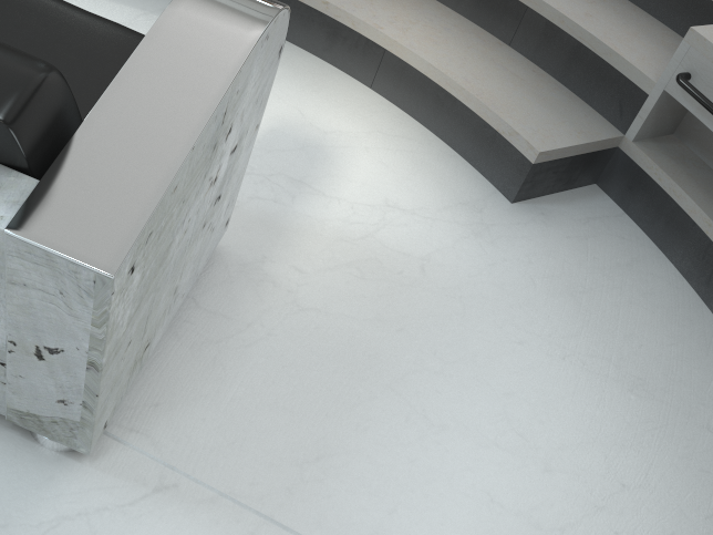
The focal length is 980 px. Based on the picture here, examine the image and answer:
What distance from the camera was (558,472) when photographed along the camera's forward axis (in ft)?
6.40

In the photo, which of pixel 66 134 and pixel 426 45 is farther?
pixel 426 45

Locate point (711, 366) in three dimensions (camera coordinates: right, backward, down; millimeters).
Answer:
(829, -2348, 228)

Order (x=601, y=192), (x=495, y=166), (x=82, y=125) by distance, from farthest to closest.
(x=601, y=192), (x=495, y=166), (x=82, y=125)

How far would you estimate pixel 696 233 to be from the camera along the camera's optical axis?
2531 millimetres

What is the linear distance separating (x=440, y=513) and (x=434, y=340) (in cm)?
42

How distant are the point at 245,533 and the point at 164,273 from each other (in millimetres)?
448

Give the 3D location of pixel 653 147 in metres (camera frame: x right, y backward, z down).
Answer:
(0.80, -2.67, -0.32)

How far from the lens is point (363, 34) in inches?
106

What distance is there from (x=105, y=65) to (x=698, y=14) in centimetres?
183

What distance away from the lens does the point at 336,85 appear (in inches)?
107

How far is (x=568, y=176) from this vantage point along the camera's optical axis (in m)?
2.65

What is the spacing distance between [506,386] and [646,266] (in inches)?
27.4

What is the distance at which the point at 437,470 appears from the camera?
6.09ft

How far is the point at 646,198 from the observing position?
8.71 ft

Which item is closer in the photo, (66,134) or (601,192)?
(66,134)

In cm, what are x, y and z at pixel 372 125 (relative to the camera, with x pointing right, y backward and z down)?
(4, -264, -38)

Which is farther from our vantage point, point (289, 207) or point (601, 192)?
point (601, 192)

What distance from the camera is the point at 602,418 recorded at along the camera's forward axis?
2.10 metres

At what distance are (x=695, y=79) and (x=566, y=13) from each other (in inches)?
16.9

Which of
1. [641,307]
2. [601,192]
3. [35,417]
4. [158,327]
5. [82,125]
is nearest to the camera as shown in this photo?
[82,125]

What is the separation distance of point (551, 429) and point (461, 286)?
1.31ft

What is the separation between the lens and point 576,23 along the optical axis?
2.69 meters
